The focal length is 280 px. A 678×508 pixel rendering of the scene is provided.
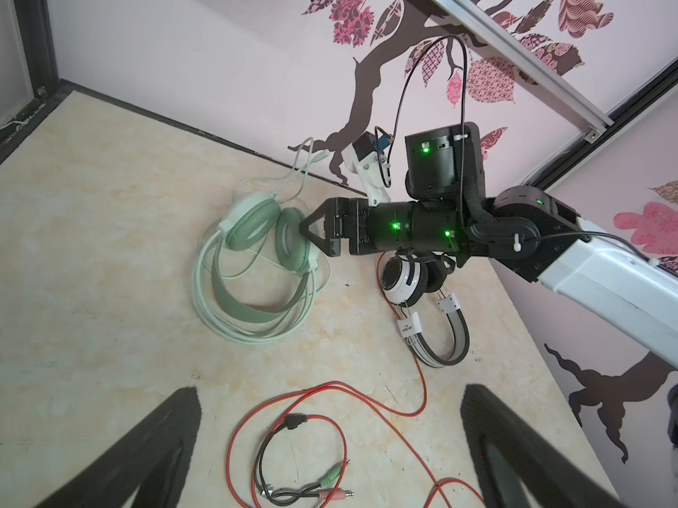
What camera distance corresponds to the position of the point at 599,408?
2.317 ft

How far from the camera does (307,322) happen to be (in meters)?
0.47

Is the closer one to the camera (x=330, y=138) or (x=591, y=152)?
(x=330, y=138)

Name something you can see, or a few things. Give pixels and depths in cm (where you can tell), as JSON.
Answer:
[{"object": "mint-green headphones", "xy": [251, 246]}, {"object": "white-and-black headphones", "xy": [401, 277], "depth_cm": 53.2}]

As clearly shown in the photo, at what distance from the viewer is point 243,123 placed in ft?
2.06

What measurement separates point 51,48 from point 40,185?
27.0 centimetres

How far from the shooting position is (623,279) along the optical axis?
24.6 centimetres

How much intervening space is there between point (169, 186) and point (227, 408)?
1.157ft

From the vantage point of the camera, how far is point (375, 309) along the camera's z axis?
55.8 cm

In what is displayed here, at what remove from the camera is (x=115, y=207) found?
0.41 metres

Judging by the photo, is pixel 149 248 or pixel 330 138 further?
pixel 330 138

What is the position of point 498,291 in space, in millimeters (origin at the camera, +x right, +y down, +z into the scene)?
(459, 99, 844)

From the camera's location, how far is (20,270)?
0.31 metres

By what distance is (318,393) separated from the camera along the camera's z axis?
41.0cm

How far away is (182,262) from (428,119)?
631 mm

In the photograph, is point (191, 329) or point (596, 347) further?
point (596, 347)

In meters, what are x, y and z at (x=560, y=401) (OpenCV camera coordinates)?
(0.508, 0.316, 0.689)

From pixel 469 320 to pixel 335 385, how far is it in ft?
1.35
